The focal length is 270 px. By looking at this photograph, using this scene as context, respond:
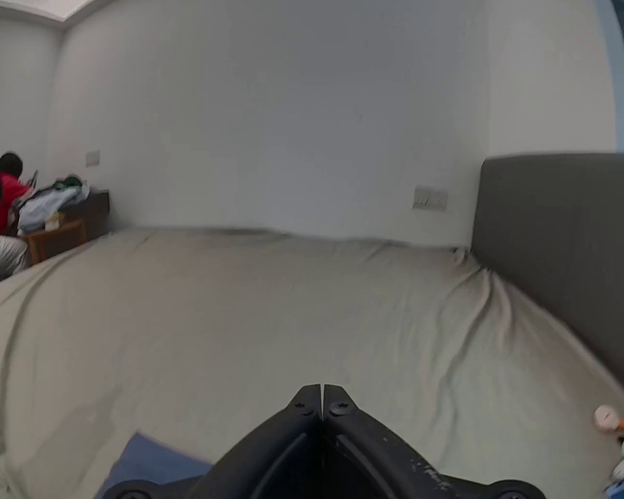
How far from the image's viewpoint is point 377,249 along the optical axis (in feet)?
3.966

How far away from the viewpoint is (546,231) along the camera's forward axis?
639 mm

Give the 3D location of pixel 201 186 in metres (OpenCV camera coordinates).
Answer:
(-0.615, -0.356, 1.437)

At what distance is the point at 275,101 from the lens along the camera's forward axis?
1.268 meters

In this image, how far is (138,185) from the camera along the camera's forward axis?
149.1cm

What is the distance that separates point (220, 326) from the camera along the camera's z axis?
1.800 ft

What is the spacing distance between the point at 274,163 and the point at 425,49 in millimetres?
998

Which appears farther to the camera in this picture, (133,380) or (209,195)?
(209,195)

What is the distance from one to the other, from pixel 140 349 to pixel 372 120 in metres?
1.295

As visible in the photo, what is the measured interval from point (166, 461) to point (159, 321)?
0.365 metres

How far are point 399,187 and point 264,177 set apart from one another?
27.01 inches

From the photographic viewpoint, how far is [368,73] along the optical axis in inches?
46.04

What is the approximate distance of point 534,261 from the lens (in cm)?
69.0

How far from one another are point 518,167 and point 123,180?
2.117m

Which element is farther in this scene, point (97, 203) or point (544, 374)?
point (97, 203)

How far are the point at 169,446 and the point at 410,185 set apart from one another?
4.414 feet

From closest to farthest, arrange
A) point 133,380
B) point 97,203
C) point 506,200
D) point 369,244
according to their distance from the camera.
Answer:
point 133,380
point 506,200
point 369,244
point 97,203

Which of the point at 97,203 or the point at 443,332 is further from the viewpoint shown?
the point at 97,203

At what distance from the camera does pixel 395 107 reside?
3.911 ft

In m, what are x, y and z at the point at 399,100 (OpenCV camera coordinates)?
(0.419, -0.742, 1.180)

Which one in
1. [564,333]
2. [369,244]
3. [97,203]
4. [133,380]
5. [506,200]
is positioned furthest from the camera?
[97,203]

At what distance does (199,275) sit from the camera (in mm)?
817

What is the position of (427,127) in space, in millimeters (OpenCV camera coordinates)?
(559, -613, 1190)
